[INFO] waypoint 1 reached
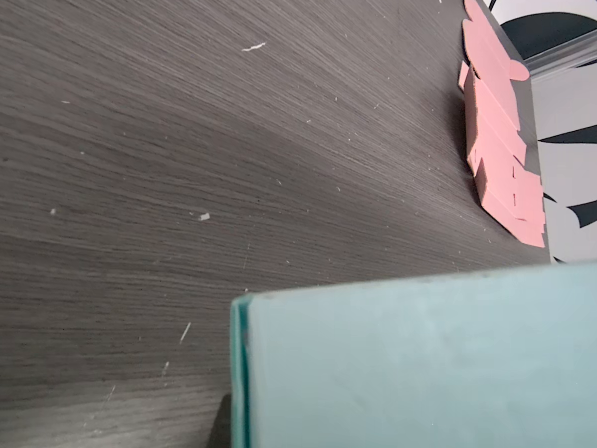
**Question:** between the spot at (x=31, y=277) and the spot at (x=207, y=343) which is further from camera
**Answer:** spot at (x=207, y=343)

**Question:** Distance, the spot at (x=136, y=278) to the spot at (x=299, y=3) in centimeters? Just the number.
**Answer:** 22.7

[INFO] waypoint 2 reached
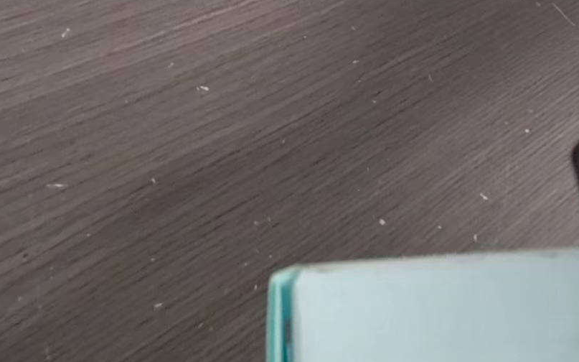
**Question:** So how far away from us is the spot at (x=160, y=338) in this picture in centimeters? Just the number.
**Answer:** 14.9

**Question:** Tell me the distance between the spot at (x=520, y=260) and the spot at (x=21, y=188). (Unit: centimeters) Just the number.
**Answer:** 14.6

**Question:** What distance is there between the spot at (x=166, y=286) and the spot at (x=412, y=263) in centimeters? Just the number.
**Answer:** 10.5

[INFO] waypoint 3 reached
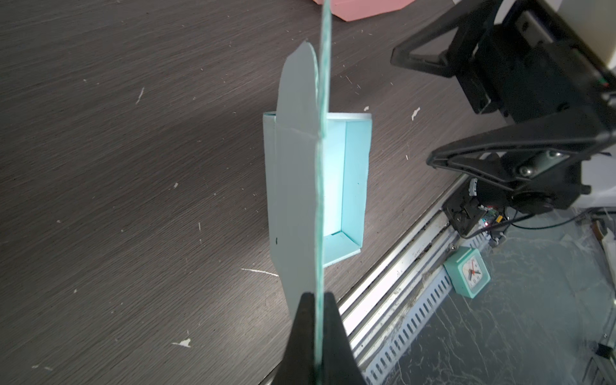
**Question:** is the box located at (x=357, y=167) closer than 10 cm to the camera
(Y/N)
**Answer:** N

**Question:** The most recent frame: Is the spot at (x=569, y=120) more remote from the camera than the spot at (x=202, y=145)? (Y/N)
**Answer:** N

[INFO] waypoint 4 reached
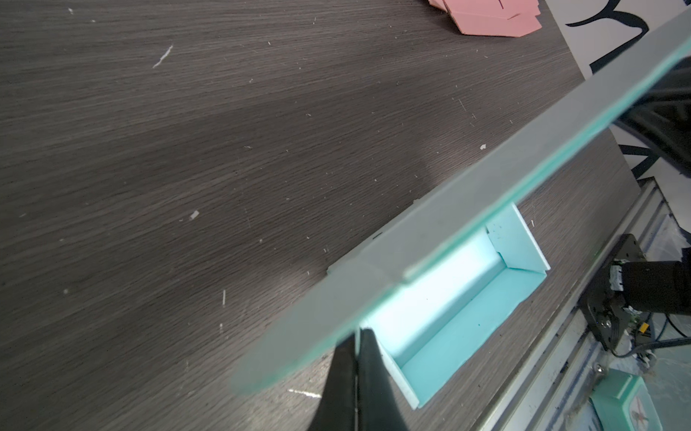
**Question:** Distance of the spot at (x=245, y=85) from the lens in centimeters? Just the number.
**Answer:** 20.7

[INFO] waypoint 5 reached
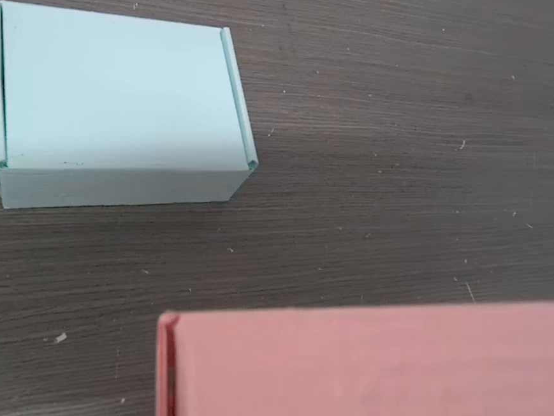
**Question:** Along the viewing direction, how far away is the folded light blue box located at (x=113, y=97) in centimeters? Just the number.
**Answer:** 23.7

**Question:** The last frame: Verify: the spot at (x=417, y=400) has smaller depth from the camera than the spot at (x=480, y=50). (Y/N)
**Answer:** Y

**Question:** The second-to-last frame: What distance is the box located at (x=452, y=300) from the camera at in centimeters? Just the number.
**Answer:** 23.6

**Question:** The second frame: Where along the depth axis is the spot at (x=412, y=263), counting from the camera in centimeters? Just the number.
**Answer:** 6.8

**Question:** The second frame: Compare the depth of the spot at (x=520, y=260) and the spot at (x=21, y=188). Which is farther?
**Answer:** spot at (x=21, y=188)

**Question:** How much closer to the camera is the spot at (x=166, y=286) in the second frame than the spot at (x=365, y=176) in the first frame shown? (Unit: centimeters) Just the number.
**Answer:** 13.8

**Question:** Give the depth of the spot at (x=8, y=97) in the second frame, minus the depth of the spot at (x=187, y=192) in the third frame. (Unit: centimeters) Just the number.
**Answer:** -11.6

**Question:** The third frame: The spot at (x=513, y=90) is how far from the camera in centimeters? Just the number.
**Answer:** 16.9

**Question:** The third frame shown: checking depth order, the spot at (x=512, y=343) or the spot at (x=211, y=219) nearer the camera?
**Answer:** spot at (x=211, y=219)

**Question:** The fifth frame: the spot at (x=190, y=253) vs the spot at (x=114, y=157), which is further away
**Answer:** spot at (x=190, y=253)

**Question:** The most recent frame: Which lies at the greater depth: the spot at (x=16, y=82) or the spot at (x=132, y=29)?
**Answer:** spot at (x=132, y=29)

